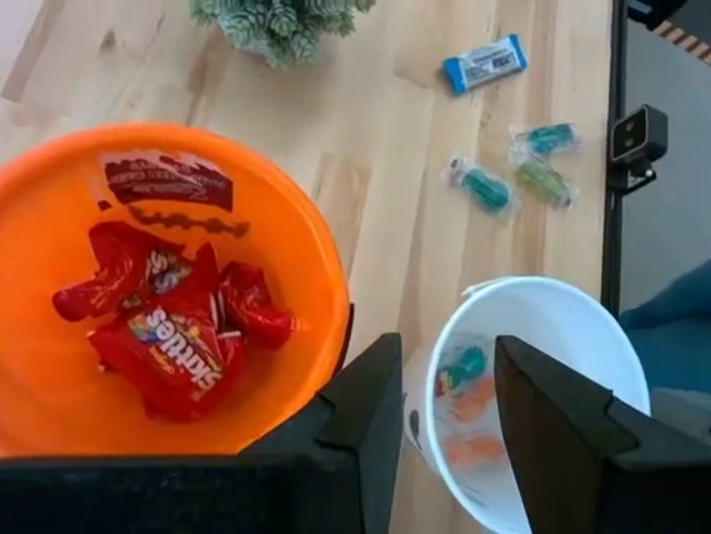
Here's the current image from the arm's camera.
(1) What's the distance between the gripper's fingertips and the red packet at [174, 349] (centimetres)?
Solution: 22.1 centimetres
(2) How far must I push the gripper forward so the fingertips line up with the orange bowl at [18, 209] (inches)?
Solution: 4.2 inches
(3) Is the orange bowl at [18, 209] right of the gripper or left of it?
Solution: Left
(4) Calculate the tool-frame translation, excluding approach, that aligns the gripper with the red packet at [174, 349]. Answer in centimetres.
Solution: Left by 14.5 centimetres, down by 8.0 centimetres
